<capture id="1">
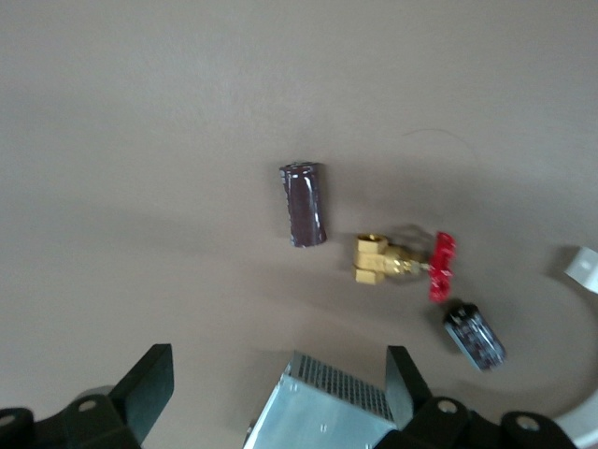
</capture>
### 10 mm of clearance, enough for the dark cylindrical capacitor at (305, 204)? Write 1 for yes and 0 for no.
0

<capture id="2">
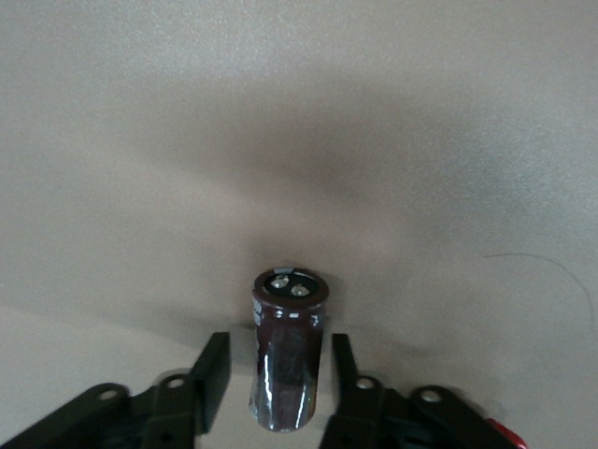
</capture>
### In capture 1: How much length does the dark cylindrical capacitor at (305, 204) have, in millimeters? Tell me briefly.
It's about 63 mm long.

